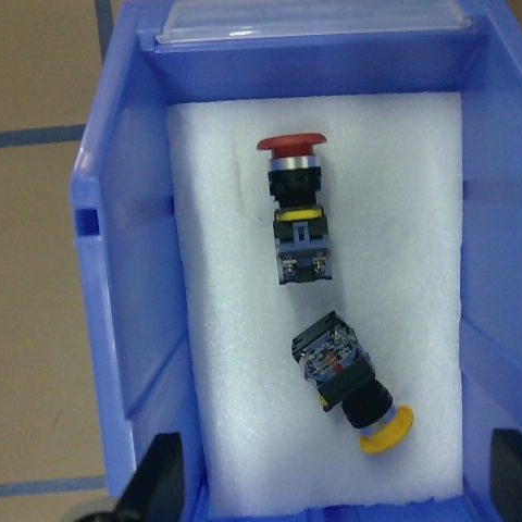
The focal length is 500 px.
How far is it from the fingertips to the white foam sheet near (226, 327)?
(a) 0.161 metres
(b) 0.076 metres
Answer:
(a)
